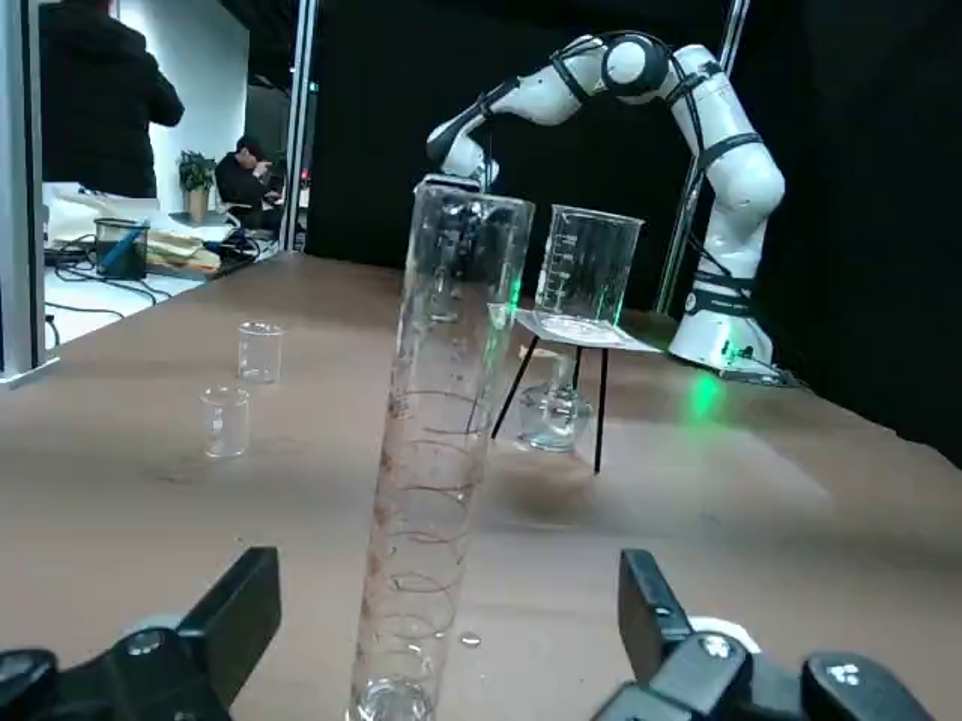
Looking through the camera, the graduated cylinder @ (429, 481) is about 16.6 cm away.
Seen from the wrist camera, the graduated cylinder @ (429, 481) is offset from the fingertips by 0.7 cm left.
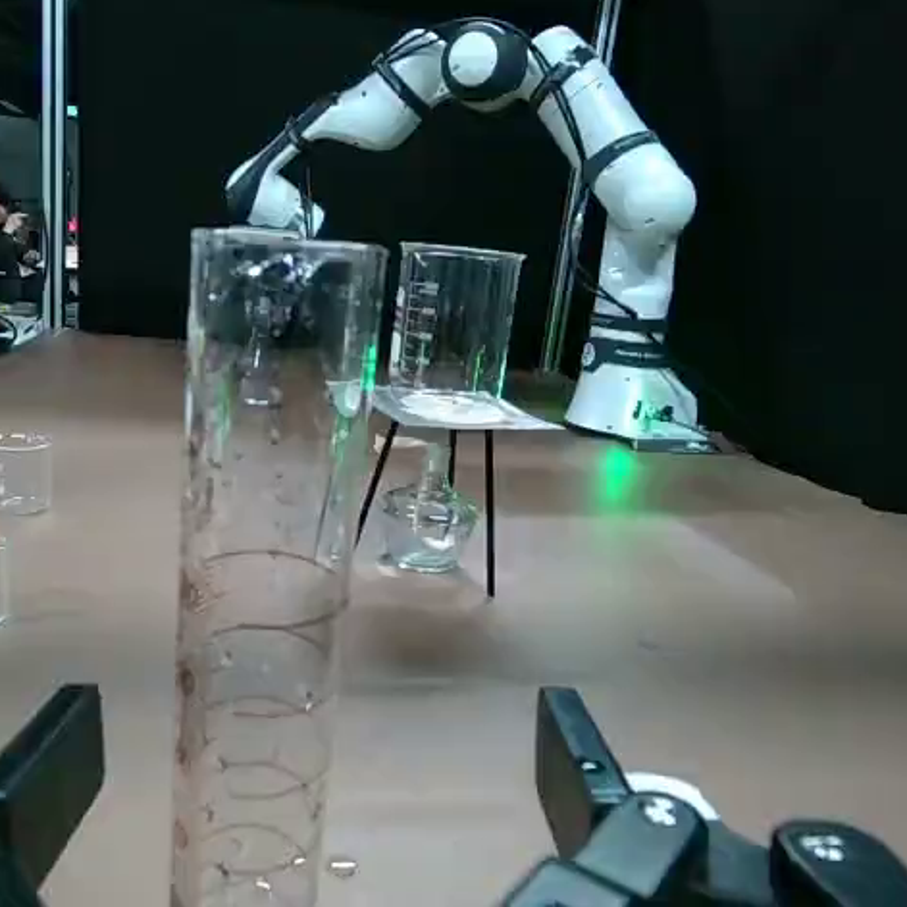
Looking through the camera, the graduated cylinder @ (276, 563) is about 12.6 cm away.
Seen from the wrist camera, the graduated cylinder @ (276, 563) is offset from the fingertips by 0.6 cm left.
